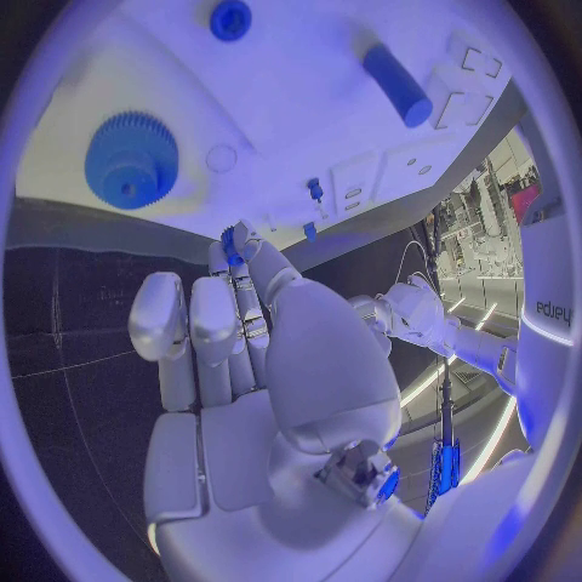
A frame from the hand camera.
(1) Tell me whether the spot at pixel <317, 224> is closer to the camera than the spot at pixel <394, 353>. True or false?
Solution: True.
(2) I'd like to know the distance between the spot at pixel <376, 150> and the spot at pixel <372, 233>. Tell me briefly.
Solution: Straight line: 15.8in.
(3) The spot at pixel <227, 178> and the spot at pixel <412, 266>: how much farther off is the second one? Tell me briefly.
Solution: By about 21.0in.
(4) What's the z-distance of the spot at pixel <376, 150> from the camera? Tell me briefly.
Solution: The depth is 5.2in.
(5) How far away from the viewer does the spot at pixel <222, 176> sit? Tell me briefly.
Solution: Looks like 4.5in.
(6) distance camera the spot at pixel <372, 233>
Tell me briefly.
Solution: Roughly 19.0in from the viewpoint.
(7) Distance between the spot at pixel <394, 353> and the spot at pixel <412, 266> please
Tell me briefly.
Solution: ~27.6in
